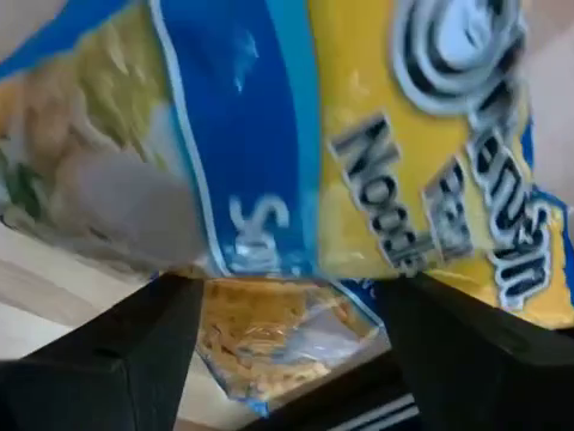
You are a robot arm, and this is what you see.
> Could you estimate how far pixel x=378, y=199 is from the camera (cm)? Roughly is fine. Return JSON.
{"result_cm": 7}
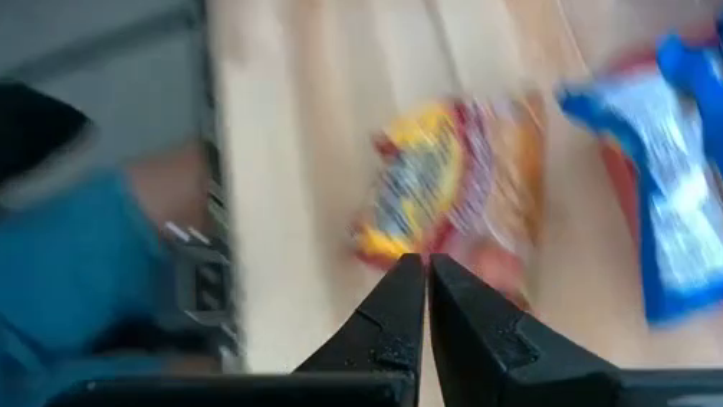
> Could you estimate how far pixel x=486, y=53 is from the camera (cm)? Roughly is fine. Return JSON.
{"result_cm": 32}
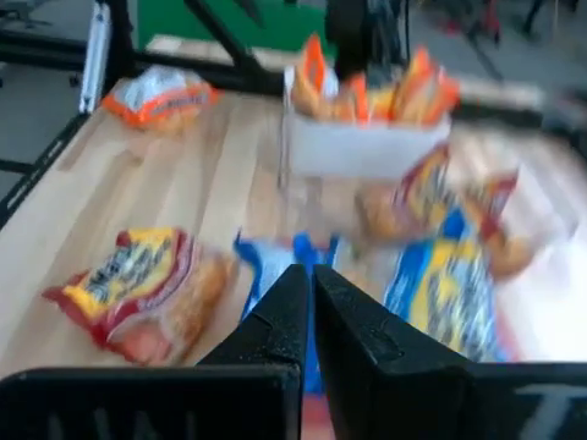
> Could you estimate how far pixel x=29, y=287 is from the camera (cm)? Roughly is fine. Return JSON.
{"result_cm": 33}
